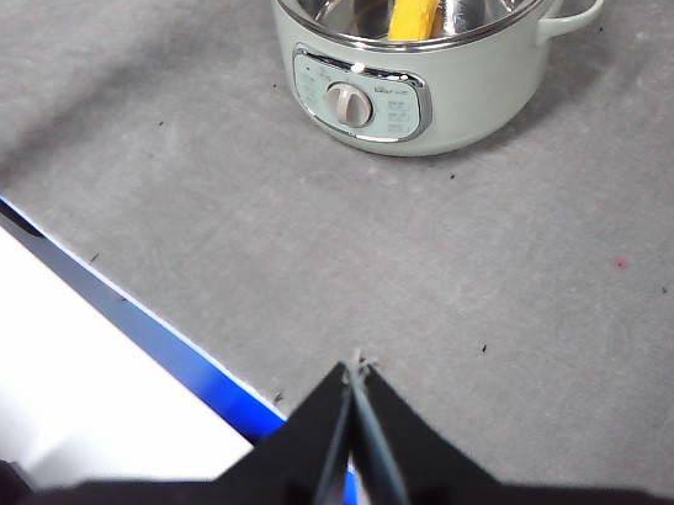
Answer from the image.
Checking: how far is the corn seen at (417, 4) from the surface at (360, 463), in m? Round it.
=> Looks like 0.47 m.
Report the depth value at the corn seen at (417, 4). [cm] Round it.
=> 50 cm or so.
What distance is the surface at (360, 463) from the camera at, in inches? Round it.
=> The surface at (360, 463) sits about 4 in away.
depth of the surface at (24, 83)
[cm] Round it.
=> It's 62 cm away.
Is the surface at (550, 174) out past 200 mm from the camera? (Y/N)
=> Y
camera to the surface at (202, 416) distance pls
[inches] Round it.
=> About 16 in.
